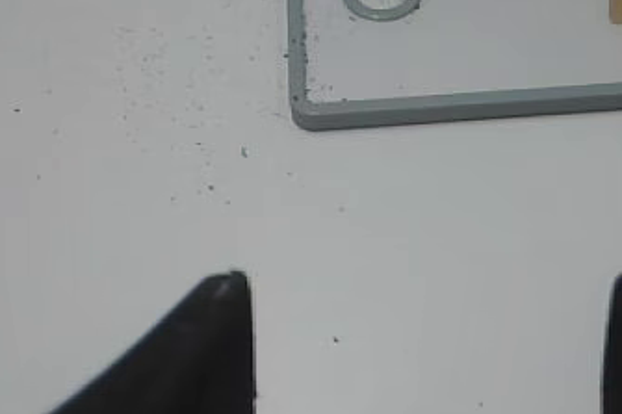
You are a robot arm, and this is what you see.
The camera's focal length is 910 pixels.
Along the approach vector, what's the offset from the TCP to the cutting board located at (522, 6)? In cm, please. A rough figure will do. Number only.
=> 34
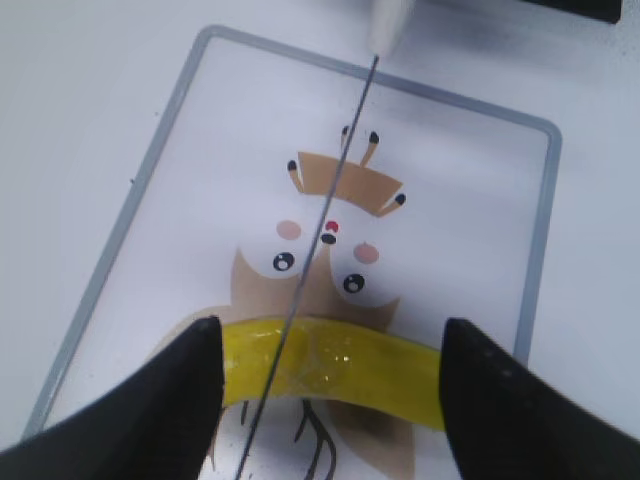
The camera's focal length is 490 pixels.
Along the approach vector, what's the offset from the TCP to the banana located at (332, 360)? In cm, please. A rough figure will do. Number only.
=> 8
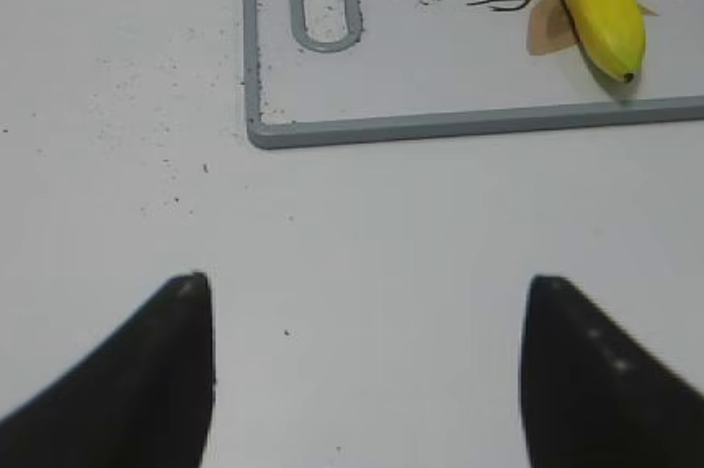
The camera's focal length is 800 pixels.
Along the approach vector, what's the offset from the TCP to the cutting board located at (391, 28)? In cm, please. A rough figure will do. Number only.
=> 35
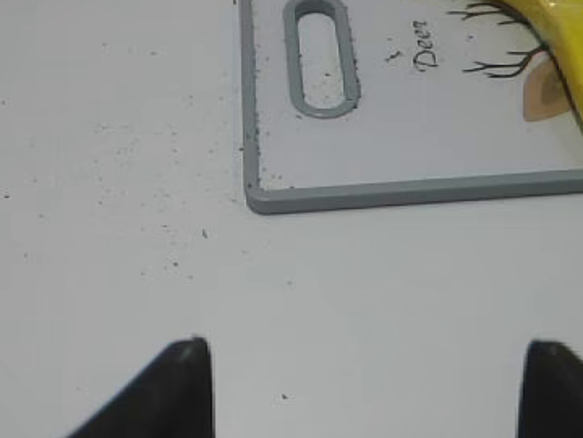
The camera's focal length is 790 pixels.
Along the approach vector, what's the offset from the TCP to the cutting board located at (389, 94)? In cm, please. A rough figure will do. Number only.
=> 35
